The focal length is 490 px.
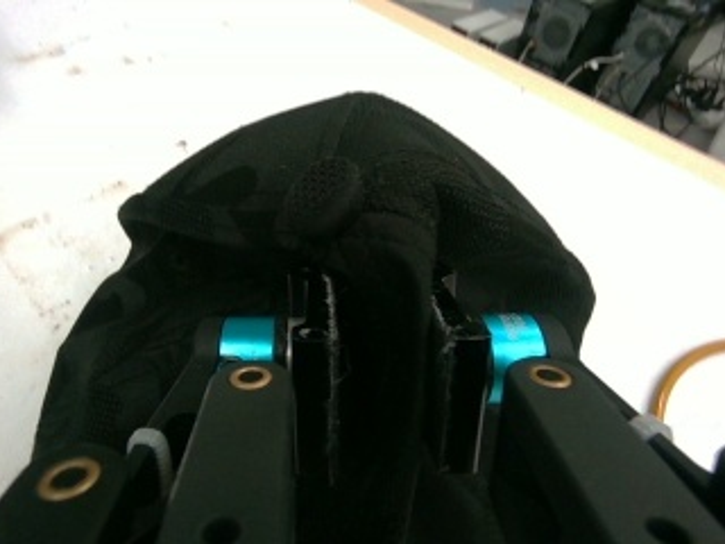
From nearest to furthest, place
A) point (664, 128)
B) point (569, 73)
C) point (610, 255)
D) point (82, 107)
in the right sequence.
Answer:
point (610, 255) < point (82, 107) < point (569, 73) < point (664, 128)

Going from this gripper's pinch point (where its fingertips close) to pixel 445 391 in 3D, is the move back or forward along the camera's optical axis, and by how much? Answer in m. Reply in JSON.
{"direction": "back", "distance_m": 0.030}

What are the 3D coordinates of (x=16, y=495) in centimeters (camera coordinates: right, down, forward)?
(-3.6, 2.3, 4.8)

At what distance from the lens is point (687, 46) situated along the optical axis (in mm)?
1513

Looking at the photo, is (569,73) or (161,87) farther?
(569,73)

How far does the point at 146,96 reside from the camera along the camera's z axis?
1.093 ft

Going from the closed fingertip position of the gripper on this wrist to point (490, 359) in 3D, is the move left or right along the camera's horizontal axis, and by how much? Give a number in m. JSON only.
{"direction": "right", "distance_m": 0.022}

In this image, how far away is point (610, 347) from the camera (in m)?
0.241

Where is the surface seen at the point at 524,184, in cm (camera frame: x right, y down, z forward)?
(9.9, -5.4, 31.4)

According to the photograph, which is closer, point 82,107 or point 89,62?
point 82,107

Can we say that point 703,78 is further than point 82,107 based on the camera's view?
Yes

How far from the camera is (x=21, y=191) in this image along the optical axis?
258 mm

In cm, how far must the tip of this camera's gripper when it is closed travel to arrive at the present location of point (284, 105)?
26.7

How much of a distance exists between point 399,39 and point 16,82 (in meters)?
0.303

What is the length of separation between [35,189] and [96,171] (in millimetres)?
34

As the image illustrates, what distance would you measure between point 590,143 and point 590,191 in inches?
2.15

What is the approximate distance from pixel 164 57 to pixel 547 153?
29.2 centimetres

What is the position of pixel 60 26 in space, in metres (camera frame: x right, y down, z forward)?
(-0.254, -0.207, 0.389)

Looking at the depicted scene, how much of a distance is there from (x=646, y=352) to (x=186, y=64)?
35.5 cm

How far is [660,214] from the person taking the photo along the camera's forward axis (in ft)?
1.021

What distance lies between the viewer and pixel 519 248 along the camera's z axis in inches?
4.37

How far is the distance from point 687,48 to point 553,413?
6.071 feet

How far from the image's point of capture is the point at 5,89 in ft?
1.053

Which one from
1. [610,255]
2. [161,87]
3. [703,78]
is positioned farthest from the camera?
[703,78]

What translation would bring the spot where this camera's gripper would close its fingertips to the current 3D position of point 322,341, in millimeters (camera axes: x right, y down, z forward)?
(-5, 5, -34)

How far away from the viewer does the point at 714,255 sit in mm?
293

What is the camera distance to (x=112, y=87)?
33.6 centimetres
